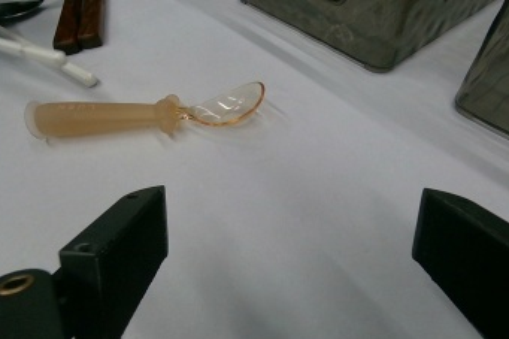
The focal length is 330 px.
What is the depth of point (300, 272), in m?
0.129
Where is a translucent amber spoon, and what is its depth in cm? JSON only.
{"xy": [63, 118], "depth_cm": 17.4}
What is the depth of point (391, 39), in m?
0.185
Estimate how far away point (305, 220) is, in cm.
14.3
